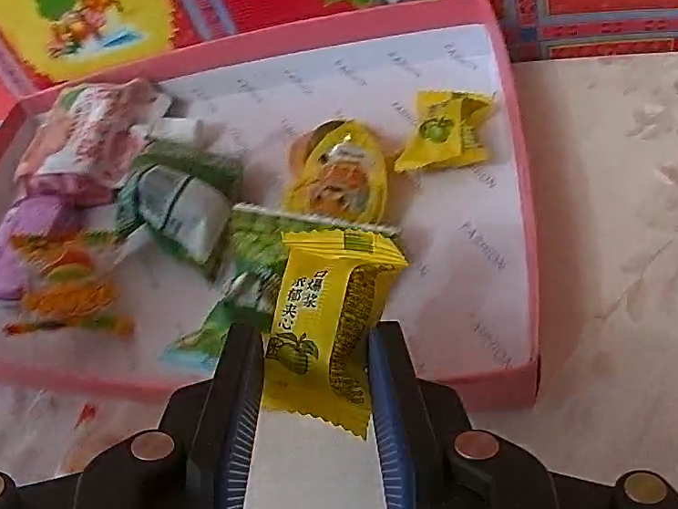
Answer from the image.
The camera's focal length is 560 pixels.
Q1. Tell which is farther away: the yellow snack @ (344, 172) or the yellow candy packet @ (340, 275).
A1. My answer is the yellow snack.

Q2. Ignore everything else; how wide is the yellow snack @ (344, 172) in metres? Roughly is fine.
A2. About 0.03 m, judging by the image.

